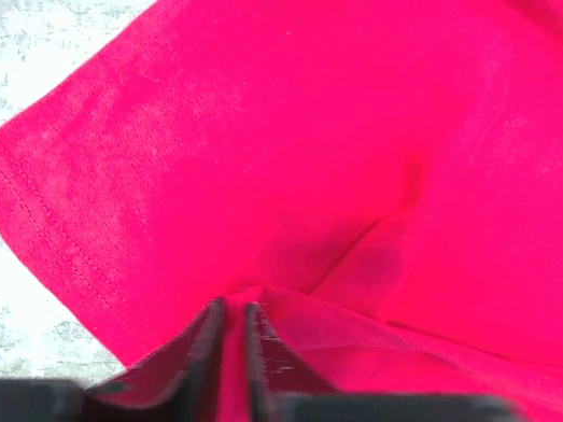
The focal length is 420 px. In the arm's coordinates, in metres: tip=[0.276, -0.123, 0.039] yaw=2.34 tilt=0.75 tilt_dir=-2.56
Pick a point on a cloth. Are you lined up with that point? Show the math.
Cloth: at (370, 169)
Going straight down, the gripper lands at: (226, 296)
Error right in the picture ≈ 0.058 m
Error up in the picture ≈ 0.051 m
Picture right, in the arm's axes = (cos(yaw), sin(yaw)) = (cos(2.34), sin(2.34)) = (-0.696, 0.718)
Picture up, in the arm's axes = (-sin(yaw), cos(yaw)) = (-0.718, -0.696)
Move = error right * picture right + error up * picture up = 0.058 * (-0.696, 0.718) + 0.051 * (-0.718, -0.696) = (-0.077, 0.006) m
Goal = tip + move = (0.276, -0.123) + (-0.077, 0.006) = (0.199, -0.117) m
Length of the move = sqrt((-0.077)^2 + 0.006^2) = 0.077 m
Lined up (within 0.02 m)? 0.077 >= 0.02, so no
